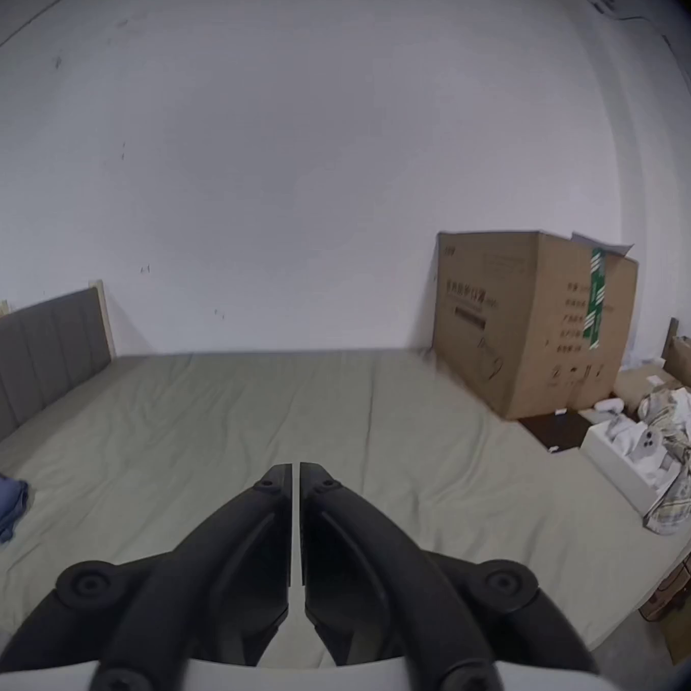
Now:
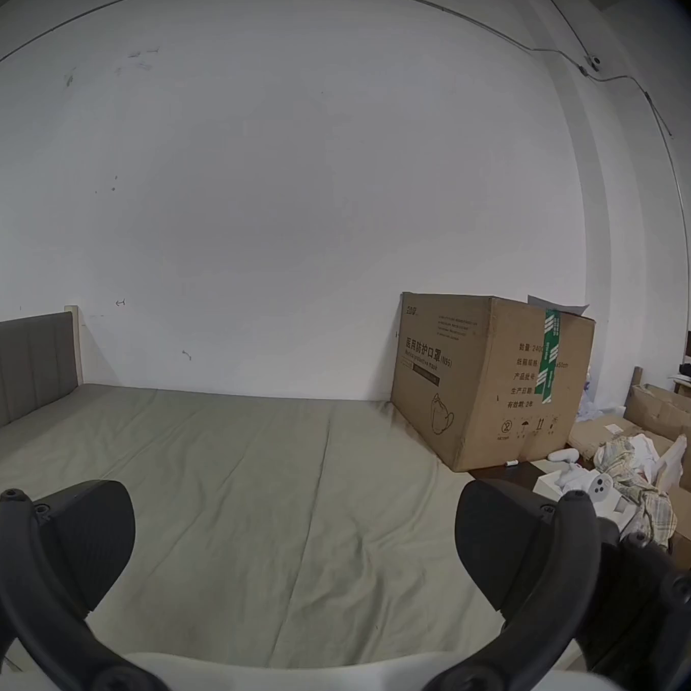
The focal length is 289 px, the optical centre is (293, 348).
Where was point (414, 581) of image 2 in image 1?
[473, 539]
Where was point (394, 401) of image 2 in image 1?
[436, 348]
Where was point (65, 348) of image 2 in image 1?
[94, 323]
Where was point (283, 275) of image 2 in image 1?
[312, 222]
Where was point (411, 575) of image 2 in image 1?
[470, 533]
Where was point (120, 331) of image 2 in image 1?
[148, 299]
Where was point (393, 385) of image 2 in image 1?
[435, 331]
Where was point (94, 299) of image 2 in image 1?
[117, 270]
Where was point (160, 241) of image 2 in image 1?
[179, 202]
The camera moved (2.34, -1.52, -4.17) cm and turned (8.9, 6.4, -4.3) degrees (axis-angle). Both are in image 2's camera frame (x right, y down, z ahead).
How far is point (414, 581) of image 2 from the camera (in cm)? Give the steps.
In image 1: (473, 539)
Lens distortion: too large to triangulate
Depth by eye ≈ 35.4 cm
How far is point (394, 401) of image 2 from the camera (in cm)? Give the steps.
In image 1: (436, 348)
Lens distortion: too large to triangulate
Depth by eye ≈ 123.0 cm
